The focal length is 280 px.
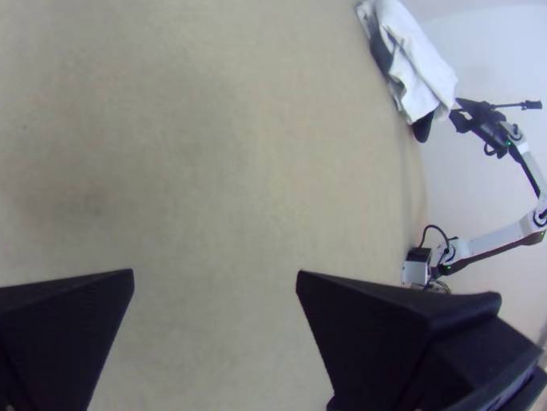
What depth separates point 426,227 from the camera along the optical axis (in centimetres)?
73.9

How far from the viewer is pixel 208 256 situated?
20.1 cm

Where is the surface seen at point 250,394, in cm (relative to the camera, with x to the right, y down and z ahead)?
(-1.3, 19.3, 23.5)

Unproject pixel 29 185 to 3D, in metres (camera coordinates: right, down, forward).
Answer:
(-0.135, -0.012, 0.110)

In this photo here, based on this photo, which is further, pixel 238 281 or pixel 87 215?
pixel 238 281

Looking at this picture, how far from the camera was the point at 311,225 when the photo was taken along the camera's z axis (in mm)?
294

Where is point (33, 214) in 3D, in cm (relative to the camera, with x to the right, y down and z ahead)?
(-13.3, 0.5, 11.2)

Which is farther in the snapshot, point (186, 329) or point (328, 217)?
point (328, 217)

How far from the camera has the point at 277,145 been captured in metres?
0.258

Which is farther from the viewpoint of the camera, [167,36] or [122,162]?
[167,36]

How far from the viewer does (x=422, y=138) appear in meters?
0.595

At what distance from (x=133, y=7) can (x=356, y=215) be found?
353mm

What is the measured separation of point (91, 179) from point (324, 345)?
0.152 metres

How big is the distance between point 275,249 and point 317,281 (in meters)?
0.158

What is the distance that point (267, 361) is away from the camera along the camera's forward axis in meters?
0.250

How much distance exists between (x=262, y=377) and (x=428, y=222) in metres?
0.732

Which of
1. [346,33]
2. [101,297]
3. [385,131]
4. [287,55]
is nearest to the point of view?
[101,297]

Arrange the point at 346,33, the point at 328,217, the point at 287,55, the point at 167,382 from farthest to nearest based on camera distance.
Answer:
the point at 346,33
the point at 328,217
the point at 287,55
the point at 167,382

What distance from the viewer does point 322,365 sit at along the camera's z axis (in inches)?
12.93

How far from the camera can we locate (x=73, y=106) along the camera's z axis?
5.03 inches

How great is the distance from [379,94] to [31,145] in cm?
54.0

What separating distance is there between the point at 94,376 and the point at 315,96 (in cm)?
32.8

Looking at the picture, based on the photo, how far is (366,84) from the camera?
43.8 cm
